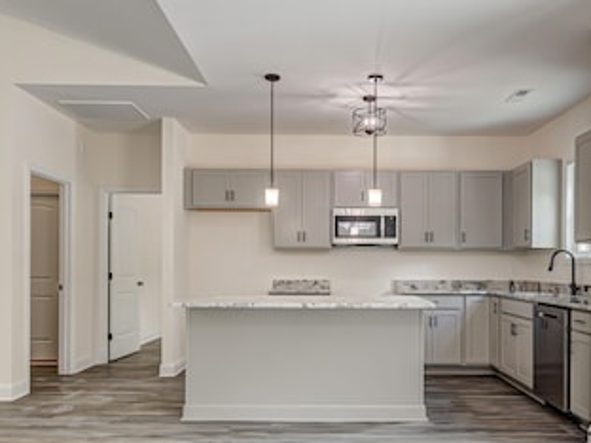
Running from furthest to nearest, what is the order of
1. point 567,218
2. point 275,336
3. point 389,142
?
point 389,142
point 567,218
point 275,336

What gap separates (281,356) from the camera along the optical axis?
15.0ft

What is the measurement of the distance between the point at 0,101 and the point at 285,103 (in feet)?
8.21

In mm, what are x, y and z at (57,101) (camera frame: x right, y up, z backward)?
(-2253, 1129, -5965)

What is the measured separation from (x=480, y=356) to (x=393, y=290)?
1.29 m

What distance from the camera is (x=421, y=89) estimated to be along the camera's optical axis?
536cm

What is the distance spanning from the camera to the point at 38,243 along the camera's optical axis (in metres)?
7.24

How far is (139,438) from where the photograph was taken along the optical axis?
4089 mm

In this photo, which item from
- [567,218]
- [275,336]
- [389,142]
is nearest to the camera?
[275,336]

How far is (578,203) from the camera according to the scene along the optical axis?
496 cm

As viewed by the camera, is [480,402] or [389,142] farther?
[389,142]

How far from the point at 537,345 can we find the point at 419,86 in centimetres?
249

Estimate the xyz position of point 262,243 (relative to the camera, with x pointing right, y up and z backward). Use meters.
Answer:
(-0.39, -0.28, -7.24)

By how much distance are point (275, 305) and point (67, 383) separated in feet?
9.17

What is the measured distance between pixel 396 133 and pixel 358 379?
3.49 m

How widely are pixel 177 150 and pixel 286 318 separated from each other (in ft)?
9.46

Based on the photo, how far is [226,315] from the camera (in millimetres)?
4624

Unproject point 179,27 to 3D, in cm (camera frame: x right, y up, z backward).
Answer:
(-77, 130, -421)

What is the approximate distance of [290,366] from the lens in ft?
15.0

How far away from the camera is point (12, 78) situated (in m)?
5.45

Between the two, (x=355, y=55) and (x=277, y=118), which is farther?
(x=277, y=118)

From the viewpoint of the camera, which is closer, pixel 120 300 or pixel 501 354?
pixel 501 354

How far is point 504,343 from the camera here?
596 cm
